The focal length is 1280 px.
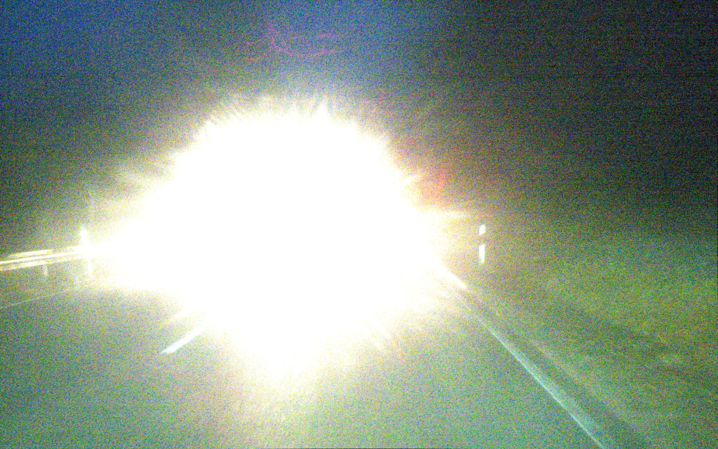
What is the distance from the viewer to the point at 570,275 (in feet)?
70.7

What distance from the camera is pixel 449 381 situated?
433 inches

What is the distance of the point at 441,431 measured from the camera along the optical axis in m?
8.71

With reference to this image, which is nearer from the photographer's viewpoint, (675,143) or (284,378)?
(284,378)

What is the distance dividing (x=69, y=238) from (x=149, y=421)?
69.5 ft

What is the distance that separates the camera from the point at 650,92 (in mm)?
27951

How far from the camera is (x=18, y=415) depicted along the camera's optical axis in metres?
9.28

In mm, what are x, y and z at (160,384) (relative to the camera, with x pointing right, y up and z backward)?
(-1646, -1379, -10789)

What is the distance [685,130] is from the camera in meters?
26.6

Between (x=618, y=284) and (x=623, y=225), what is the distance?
35.0ft

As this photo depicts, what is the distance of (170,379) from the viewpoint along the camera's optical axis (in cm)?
1100

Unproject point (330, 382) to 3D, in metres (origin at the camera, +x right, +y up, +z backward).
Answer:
(-0.22, -1.35, -10.77)

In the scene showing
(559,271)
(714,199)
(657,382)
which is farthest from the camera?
(714,199)

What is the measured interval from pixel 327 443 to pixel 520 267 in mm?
19779

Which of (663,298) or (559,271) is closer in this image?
(663,298)

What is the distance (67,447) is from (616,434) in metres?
3.57

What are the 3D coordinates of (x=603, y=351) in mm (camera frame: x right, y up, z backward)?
(2316, -1229, -12028)

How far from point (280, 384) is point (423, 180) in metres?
23.3

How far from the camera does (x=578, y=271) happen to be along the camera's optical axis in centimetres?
2154

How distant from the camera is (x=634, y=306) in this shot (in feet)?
53.4

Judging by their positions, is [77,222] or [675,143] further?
[77,222]

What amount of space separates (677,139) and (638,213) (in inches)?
107

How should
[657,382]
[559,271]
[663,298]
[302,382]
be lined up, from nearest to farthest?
[657,382], [302,382], [663,298], [559,271]
